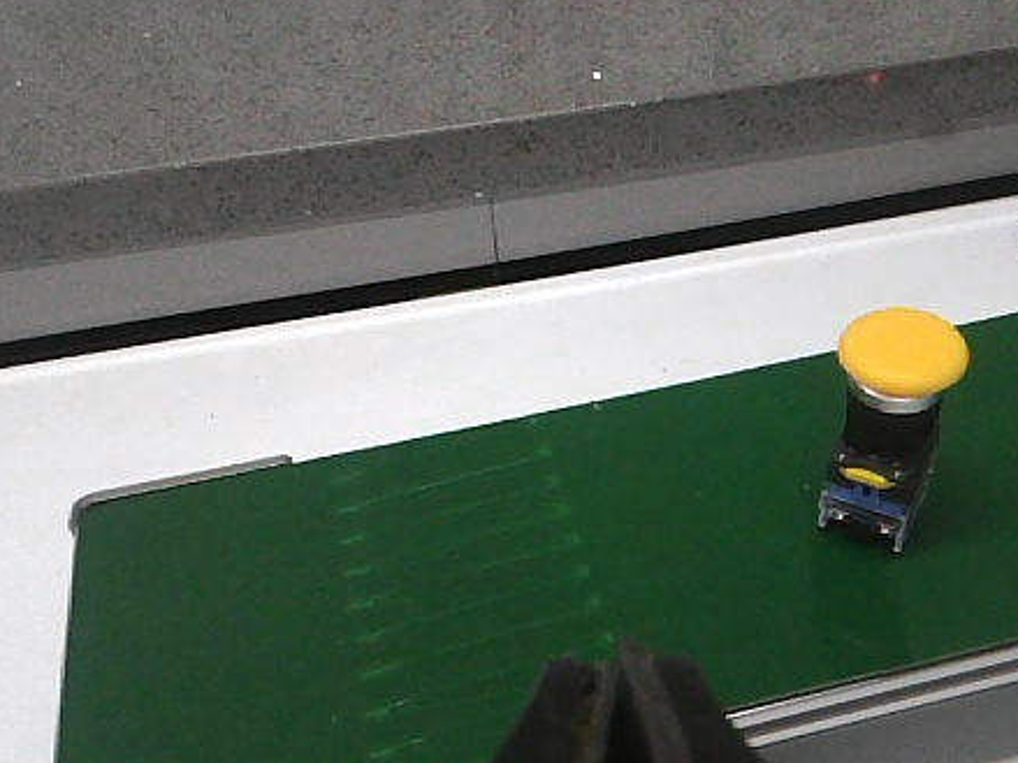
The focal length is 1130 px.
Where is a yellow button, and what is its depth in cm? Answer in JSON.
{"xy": [903, 351], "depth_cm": 31.7}
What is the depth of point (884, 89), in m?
0.580
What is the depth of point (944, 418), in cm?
42.7
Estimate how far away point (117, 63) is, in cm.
60.3
